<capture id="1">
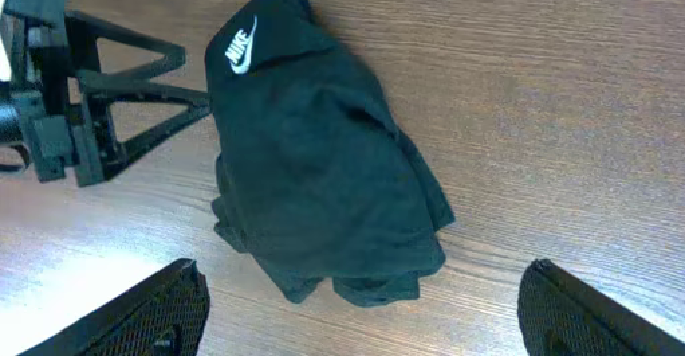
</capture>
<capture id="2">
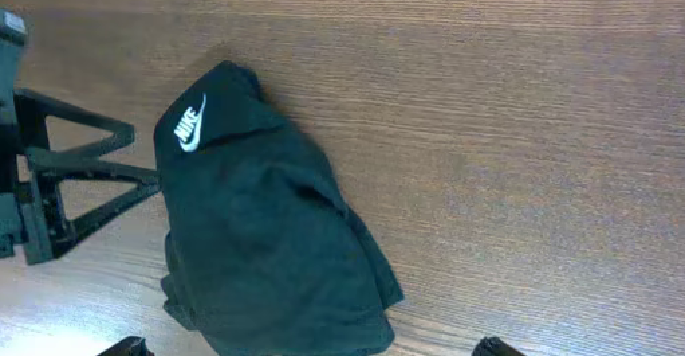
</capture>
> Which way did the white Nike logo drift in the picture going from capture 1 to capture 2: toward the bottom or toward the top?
Toward the bottom
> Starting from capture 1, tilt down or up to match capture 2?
Up
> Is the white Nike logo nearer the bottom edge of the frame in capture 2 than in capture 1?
Yes
